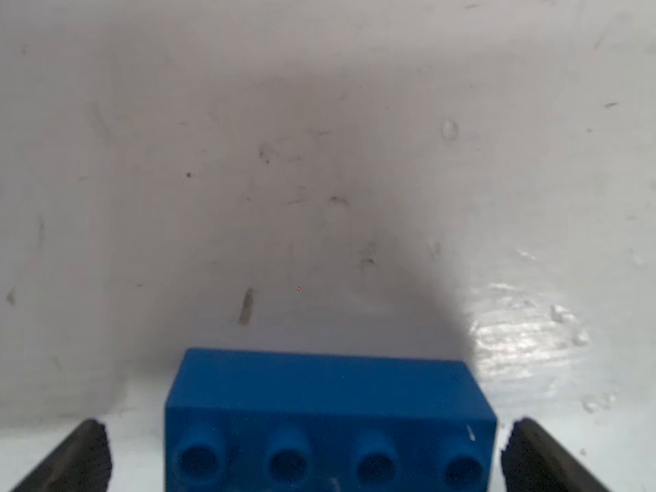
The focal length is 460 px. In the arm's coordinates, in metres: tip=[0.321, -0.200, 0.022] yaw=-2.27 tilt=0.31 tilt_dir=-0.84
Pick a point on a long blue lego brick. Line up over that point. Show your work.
Long blue lego brick: pixel (328, 461)
Spot straight below the gripper: (304, 440)
Error right in the picture: about 0.004 m
Error up in the picture: about 0.002 m
Picture right, in the arm's axes = (cos(yaw), sin(yaw)) = (cos(-2.27), sin(-2.27)) = (-0.644, -0.765)
Picture up, in the arm's axes = (-sin(yaw), cos(yaw)) = (0.765, -0.644)
Move = error right * picture right + error up * picture up = 0.004 * (-0.644, -0.765) + 0.002 * (0.765, -0.644) = (-0.001, -0.004) m
New position = tip + move = (0.321, -0.200) + (-0.001, -0.004) = (0.320, -0.204) m
Distance to move = sqrt((-0.001)^2 + (-0.004)^2) = 0.004 m
Lined up already (within 0.02 m)? 0.004 < 0.02, so yes
